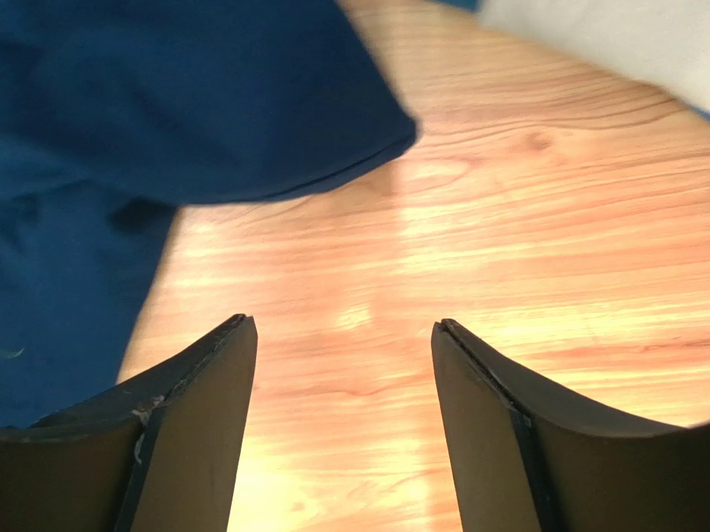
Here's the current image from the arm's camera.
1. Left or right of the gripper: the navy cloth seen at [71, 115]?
Left
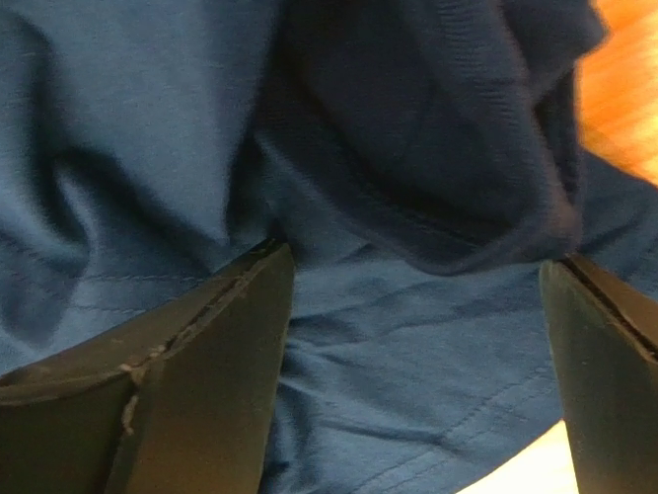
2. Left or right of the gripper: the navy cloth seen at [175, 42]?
Left
